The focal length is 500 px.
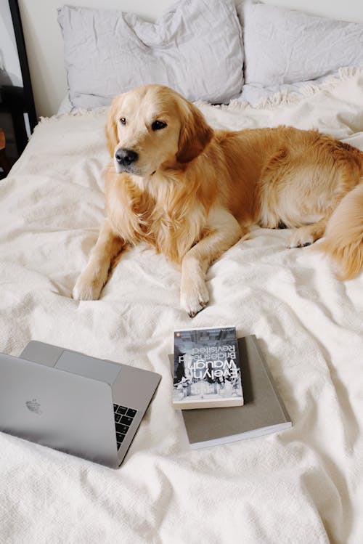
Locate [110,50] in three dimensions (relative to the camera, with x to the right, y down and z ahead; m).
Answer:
(-0.34, -1.07, 2.41)

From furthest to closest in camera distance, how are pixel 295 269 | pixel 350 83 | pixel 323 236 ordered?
1. pixel 350 83
2. pixel 323 236
3. pixel 295 269

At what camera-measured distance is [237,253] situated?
1594 millimetres

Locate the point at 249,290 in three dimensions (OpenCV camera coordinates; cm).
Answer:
(19, 5, 139)

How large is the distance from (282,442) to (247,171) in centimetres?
119

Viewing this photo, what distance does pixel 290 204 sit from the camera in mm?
1929

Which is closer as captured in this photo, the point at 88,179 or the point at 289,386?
the point at 289,386

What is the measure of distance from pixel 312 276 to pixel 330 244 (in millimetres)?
140

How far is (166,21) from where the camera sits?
2.43 metres

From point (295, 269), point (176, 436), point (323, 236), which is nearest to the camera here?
point (176, 436)

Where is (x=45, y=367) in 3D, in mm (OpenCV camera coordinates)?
(-231, 161, 848)

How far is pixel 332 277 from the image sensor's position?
1.44 meters

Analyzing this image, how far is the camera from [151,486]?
940mm

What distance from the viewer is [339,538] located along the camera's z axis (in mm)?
884

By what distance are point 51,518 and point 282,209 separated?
1393 mm

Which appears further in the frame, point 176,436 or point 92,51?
point 92,51

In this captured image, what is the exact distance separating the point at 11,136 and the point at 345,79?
1.75 meters

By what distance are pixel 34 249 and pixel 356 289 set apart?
3.34ft

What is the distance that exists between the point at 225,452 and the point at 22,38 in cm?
247

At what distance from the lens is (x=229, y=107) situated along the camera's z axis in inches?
93.7

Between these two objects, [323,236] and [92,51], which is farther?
[92,51]

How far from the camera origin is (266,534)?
0.85 meters

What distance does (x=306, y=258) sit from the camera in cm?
157
